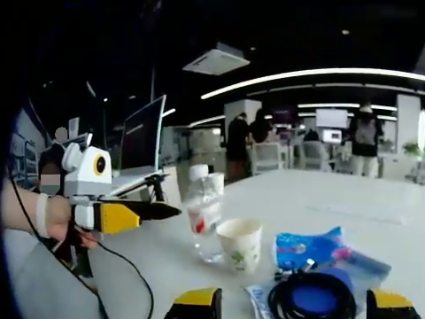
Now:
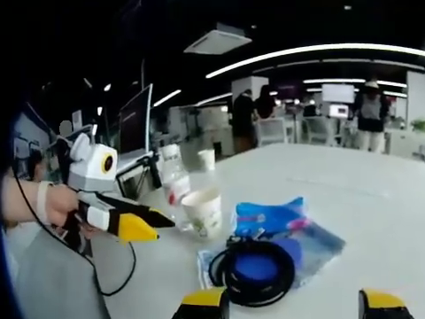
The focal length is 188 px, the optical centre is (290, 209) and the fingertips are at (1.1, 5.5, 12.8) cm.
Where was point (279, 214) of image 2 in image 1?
[319, 244]
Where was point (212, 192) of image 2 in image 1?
[253, 223]
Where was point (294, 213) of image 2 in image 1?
[332, 242]
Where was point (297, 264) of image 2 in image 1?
[353, 294]
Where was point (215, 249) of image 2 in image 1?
[265, 284]
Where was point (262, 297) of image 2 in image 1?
out of view
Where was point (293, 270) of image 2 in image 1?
[353, 300]
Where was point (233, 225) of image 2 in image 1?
[274, 257]
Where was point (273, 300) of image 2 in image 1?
out of view
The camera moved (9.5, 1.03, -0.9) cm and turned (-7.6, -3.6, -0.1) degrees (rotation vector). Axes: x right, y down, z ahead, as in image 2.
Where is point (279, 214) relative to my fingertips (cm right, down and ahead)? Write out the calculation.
Same point in image 1: (319, 244)
Lens distortion: small
Without the rotation = (319, 244) rotated by (7.6, 3.6, 0.1) degrees = (331, 219)
Parallax in x = 331 - 279 = 52 px
Pixels from centre = 331 - 290 = 41 px
Depth = (focal length * move right - pixels from centre * move ahead) / parallax = (188 * 9.5 - 41 * (-0.9)) / 52 = (1786 - (-36.9)) / 52 = 1822.9 / 52 = 35.1 cm
Right of the camera ≈ -2.0 cm
Down from the camera ≈ 1.1 cm
From the fingertips = (right, down, depth) - fingertips = (-2.0, 1.1, 35.1) - (1.1, 5.5, 12.8) = (-3.1, -4.4, 22.3) cm
Is that point where the fingertips would close? no
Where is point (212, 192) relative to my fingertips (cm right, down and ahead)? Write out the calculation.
Same point in image 1: (253, 223)
Lens distortion: small
Without the rotation = (253, 223) rotated by (7.6, 3.6, 0.1) degrees = (265, 198)
Parallax in x = 265 - 212 = 53 px
Pixels from centre = 265 - 290 = -25 px
Depth = (focal length * move right - pixels from centre * move ahead) / parallax = (188 * 9.5 - (-25) * (-0.9)) / 53 = (1786 - 22.5) / 53 = 1763.5 / 53 = 33.3 cm
Right of the camera ≈ -14.6 cm
Down from the camera ≈ -3.1 cm
From the fingertips = (right, down, depth) - fingertips = (-14.6, -3.1, 33.3) - (1.1, 5.5, 12.8) = (-15.7, -8.6, 20.5) cm
Is that point where the fingertips would close? no
